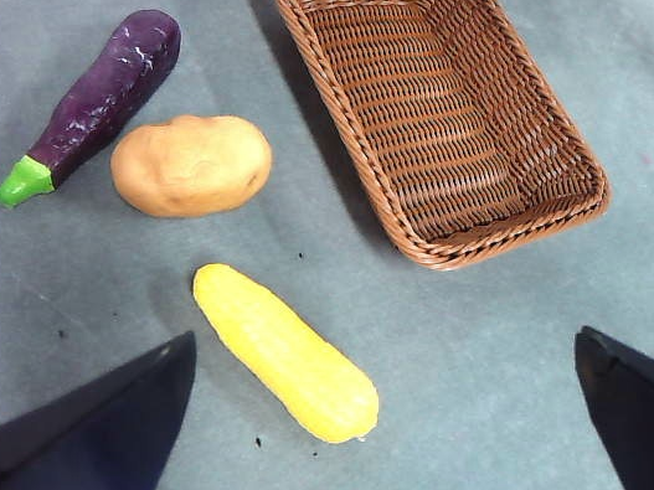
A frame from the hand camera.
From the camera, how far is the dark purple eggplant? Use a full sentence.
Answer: Looking through the camera, the dark purple eggplant is about 35.0 cm away.
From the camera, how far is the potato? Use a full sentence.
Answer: Looking through the camera, the potato is about 33.0 cm away.
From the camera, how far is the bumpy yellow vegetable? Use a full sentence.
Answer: Looking through the camera, the bumpy yellow vegetable is about 31.5 cm away.
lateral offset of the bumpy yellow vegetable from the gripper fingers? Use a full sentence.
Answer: The TCP must translate sideways to align with the bumpy yellow vegetable, by 5.7 cm to the left.
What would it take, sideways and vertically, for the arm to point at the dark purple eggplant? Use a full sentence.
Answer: The gripper is lined up with the dark purple eggplant once it moves 18.1 cm to the left and 2.6 cm up.
